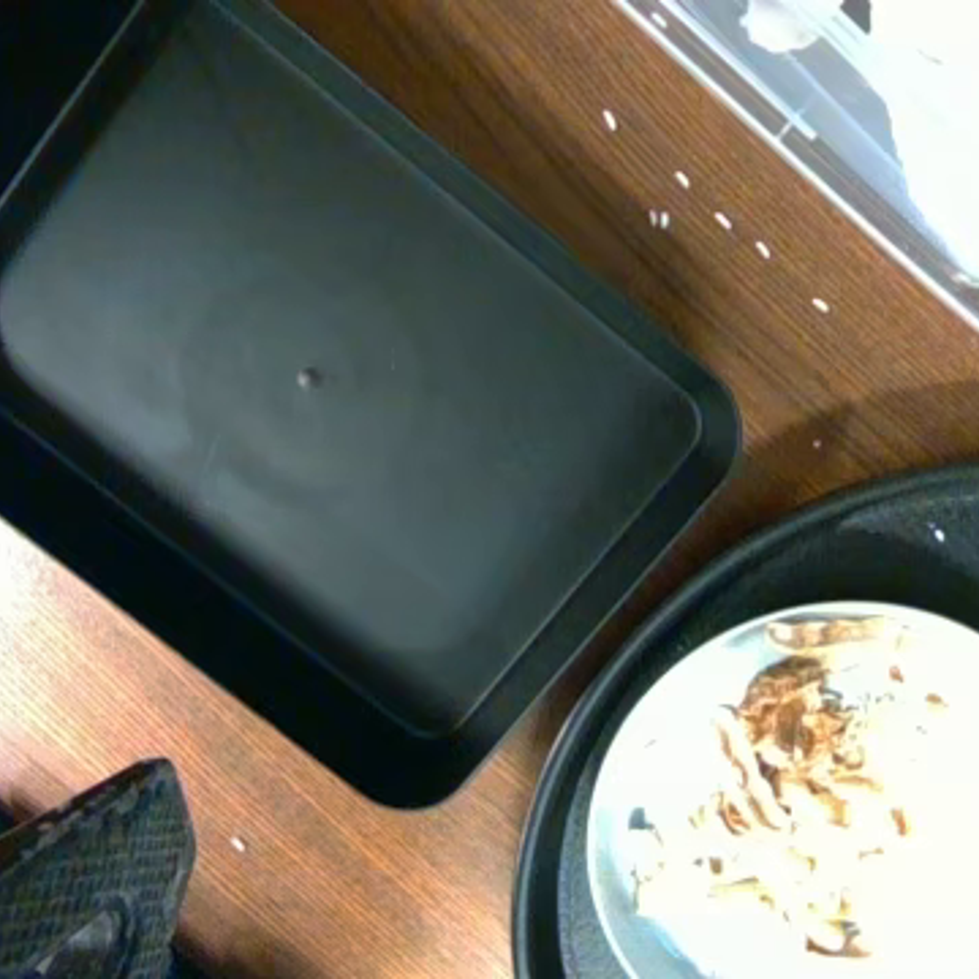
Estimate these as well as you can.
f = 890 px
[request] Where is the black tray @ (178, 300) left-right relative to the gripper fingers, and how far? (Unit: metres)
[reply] 0.164 metres left
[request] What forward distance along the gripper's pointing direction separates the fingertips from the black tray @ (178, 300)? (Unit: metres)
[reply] 0.249 metres
